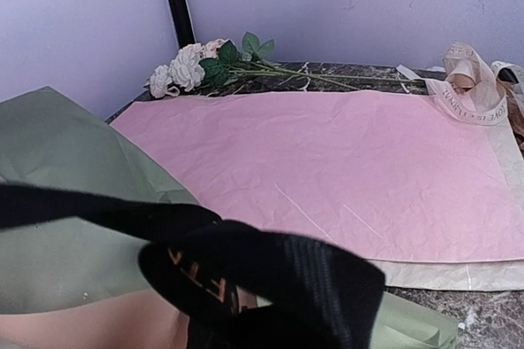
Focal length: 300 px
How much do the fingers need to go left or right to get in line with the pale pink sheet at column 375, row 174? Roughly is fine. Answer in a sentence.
Taken left-right from the claw, the pale pink sheet at column 375, row 174 is located 13 centimetres right.
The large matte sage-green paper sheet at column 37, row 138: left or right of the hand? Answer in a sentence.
Relative to the end effector, the large matte sage-green paper sheet at column 37, row 138 falls on the left.
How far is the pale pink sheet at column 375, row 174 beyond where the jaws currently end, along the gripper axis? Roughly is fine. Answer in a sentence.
The gripper's remaining advance to be level with the pale pink sheet at column 375, row 174 is 18 centimetres.
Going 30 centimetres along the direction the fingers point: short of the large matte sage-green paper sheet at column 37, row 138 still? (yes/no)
No.
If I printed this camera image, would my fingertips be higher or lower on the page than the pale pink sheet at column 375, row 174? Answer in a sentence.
The fingertips are lower in the camera image.
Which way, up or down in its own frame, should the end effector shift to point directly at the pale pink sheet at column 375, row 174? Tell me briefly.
Move the gripper down.
